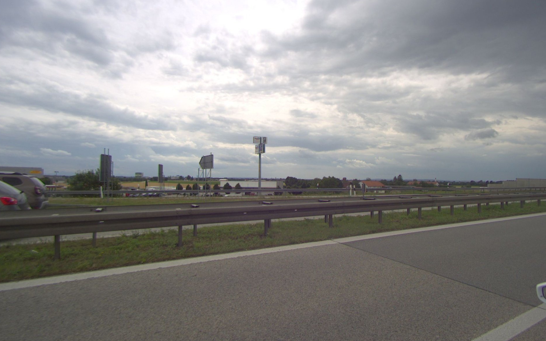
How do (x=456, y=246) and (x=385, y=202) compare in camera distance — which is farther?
(x=385, y=202)

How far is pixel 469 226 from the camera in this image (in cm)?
823

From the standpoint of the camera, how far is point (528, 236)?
7.06m

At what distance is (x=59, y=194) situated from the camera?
664 cm

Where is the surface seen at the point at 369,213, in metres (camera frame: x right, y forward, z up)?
(3.27, 9.70, -1.41)

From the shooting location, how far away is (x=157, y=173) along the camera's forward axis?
32.1 meters

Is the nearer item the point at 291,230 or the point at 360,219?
the point at 291,230

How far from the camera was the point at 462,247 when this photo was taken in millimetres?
5778

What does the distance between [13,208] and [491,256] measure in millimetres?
9663

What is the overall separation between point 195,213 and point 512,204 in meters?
15.3

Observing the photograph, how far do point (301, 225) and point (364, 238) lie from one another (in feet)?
5.52

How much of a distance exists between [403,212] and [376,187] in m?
26.4

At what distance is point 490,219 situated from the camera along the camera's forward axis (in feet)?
31.3

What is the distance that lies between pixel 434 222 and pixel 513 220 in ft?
9.96

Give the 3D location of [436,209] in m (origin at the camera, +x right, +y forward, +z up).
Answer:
(6.51, 11.36, -1.50)

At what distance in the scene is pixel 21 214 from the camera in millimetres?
5121

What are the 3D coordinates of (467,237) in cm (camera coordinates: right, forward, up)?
(462, 681, -153)

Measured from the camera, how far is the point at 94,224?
4.71m

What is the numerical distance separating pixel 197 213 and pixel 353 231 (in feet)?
12.4

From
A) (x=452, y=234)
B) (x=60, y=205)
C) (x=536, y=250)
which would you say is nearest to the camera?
(x=536, y=250)

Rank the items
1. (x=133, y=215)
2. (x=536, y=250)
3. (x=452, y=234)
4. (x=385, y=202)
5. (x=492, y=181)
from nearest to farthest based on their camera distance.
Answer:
(x=133, y=215)
(x=536, y=250)
(x=452, y=234)
(x=385, y=202)
(x=492, y=181)

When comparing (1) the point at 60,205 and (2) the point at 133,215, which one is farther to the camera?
(1) the point at 60,205

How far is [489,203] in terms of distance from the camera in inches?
527
